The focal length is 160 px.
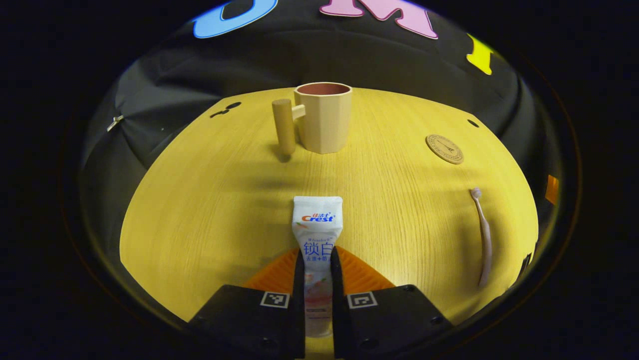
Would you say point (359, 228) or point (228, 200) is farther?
point (228, 200)

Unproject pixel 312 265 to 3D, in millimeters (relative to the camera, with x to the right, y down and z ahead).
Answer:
(-5, 79, 121)

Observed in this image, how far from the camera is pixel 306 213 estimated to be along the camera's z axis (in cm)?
15.5

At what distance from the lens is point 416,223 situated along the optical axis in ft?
0.519

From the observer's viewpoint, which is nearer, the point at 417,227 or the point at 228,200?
the point at 417,227

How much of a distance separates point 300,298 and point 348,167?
0.601ft

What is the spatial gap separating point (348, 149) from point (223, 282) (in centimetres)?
26.3

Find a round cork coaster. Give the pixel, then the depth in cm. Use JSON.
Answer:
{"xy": [444, 148], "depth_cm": 23.4}

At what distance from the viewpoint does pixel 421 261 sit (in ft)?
0.424

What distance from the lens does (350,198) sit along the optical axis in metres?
0.184

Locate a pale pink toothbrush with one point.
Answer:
(486, 245)

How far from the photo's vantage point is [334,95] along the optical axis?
0.160 meters

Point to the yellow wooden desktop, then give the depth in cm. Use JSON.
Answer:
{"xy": [209, 200], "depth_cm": 18.5}

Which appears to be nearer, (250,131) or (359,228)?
(359,228)

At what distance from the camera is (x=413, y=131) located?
0.271 metres

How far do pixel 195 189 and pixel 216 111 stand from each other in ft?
1.165

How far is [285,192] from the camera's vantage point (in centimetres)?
19.2

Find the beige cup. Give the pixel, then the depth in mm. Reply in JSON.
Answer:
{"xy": [323, 117], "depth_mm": 183}

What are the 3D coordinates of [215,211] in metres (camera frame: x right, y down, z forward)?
(-0.134, 0.041, 0.175)

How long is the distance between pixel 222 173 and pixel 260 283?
197 mm

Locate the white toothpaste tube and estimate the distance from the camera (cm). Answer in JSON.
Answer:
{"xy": [317, 225], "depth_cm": 14.4}

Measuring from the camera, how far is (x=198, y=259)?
132 mm
